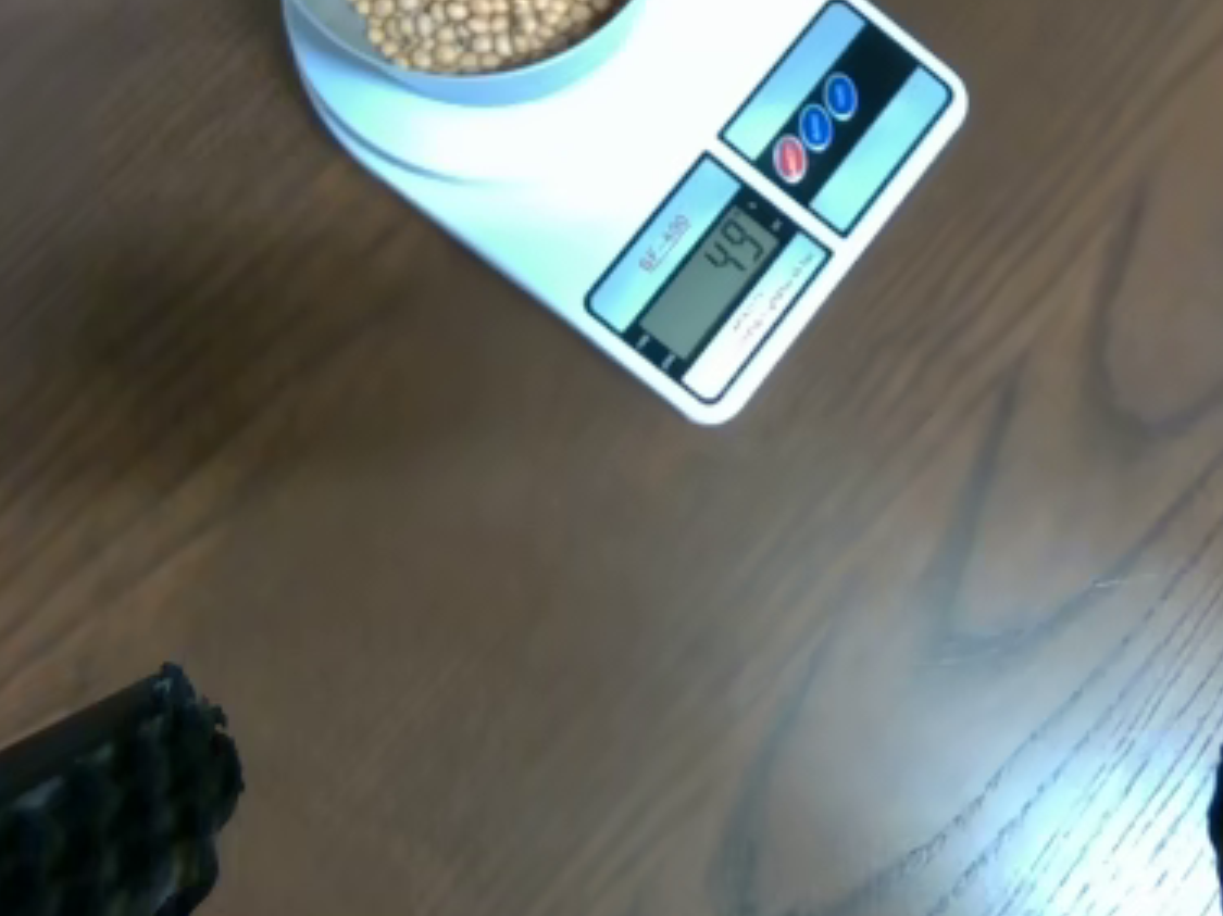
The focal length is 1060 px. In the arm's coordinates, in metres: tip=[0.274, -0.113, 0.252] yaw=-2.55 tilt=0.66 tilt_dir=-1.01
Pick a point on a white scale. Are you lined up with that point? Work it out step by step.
White scale: pixel (676, 197)
Where the gripper would land if lowered vertically: (710, 641)
Offset right in the image ≈ -0.013 m
Offset up in the image ≈ 0.145 m
Image right, in the arm's axes = (cos(yaw), sin(yaw)) = (cos(-2.55), sin(-2.55)) = (-0.830, -0.558)
Image up, in the arm's axes = (-sin(yaw), cos(yaw)) = (0.558, -0.830)
Move = offset right * image right + offset up * image up = -0.013 * (-0.830, -0.558) + 0.145 * (0.558, -0.830) = (0.092, -0.113) m
Goal = tip + move = (0.274, -0.113) + (0.092, -0.113) = (0.366, -0.226) m
Length of the move = sqrt(0.092^2 + (-0.113)^2) = 0.146 m
Lined up (within 0.02 m)? 0.146 >= 0.02, so no
